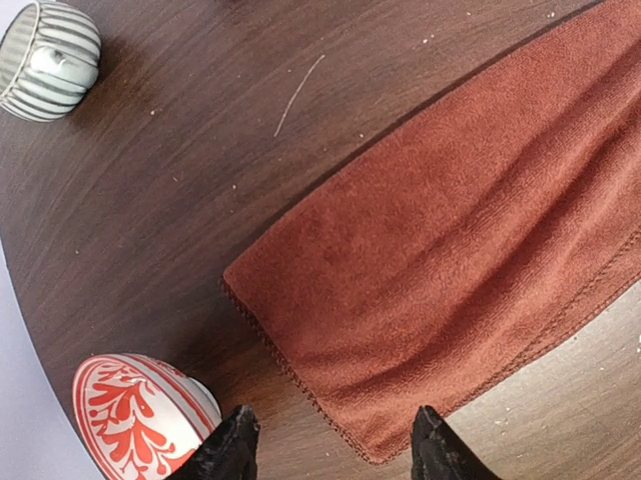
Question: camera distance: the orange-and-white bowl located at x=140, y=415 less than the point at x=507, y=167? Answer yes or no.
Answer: no

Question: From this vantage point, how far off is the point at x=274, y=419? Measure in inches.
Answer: approximately 7.4 inches

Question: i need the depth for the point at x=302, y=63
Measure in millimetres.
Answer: approximately 173 millimetres

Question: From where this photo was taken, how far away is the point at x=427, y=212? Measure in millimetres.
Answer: approximately 162 millimetres

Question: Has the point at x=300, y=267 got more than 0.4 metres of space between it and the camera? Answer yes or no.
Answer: no

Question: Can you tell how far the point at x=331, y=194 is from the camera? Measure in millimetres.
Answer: approximately 170 millimetres

